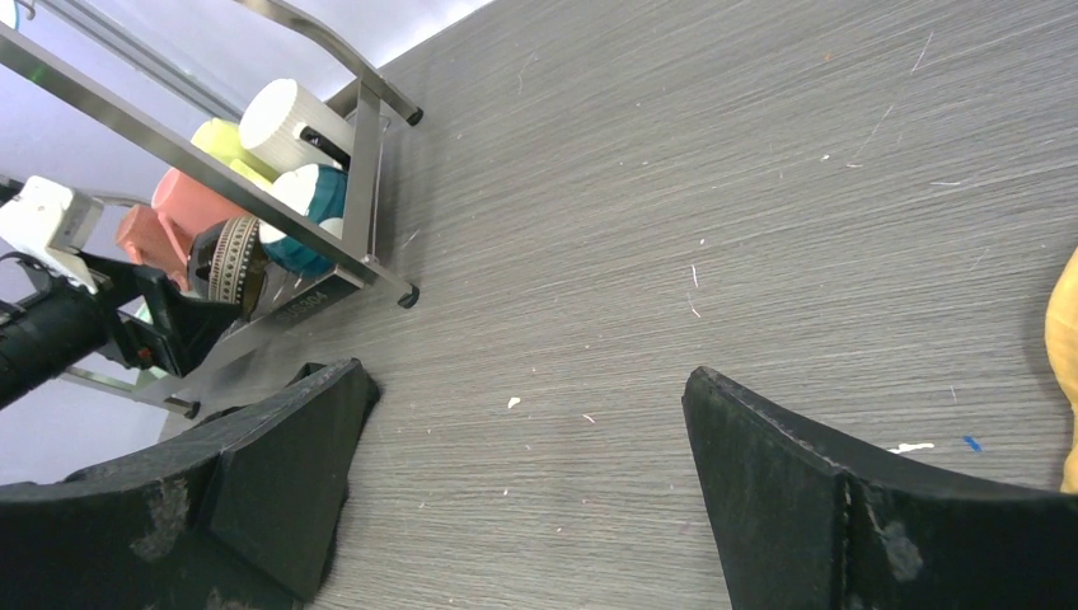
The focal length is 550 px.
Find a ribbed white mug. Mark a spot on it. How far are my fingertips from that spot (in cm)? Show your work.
Where the fingertips would meet: pixel (521, 378), depth ≈ 14.9 cm
Ribbed white mug: pixel (286, 108), depth ≈ 52.7 cm
Ahead = object depth − fingertip depth = 52.7 − 14.9 = 37.8 cm
Right of the fingertips ≈ -23.4 cm
Down from the fingertips ≈ -21.5 cm
Total distance = √(ahead² + right² + down²) = √(37.8² + (-23.4)² + (-21.5)²) = 49.4 cm
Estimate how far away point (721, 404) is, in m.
0.12
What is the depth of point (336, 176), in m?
0.52
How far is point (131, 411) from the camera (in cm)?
76.1
